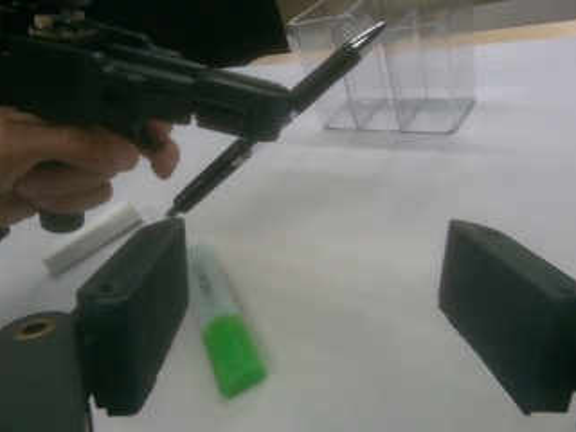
**width of the green highlighter (centimeters)? No need to be exact. Spell it out.**
Two centimetres.

